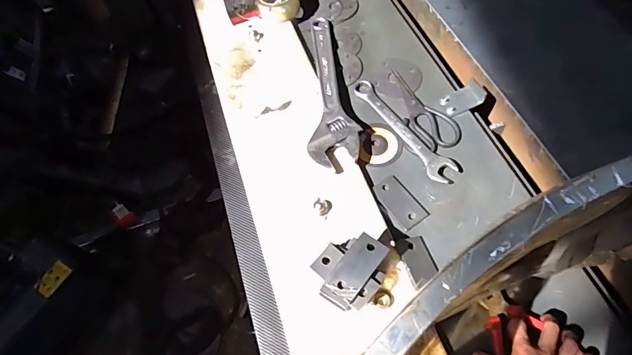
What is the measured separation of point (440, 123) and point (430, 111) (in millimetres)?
34

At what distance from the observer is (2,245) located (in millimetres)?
1458

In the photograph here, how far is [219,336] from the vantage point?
4.515 ft

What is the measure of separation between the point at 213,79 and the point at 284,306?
0.52m

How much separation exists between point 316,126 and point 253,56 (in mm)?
256

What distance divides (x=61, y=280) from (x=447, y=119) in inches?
49.85

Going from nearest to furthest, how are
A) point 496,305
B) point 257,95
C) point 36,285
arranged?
point 496,305, point 257,95, point 36,285

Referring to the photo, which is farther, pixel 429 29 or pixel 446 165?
pixel 429 29

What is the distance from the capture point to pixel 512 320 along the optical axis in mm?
549

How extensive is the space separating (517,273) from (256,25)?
0.75m

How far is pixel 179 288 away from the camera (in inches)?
57.62

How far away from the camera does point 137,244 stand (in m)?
1.56

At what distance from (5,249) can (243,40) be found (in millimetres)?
1259

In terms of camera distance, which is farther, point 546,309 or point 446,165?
point 446,165

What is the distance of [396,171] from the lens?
2.349 feet

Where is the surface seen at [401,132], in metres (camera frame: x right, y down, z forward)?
(0.165, -0.087, 0.741)

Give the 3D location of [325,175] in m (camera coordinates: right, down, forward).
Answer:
(0.019, -0.005, 0.696)

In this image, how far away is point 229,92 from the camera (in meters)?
0.83

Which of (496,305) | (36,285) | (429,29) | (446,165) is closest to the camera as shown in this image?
(496,305)

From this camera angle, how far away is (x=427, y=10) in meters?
0.92

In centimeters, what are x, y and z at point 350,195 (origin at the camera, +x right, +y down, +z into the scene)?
(6.1, 3.1, 68.6)

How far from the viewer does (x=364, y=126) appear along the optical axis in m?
0.77

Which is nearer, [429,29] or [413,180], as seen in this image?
[413,180]
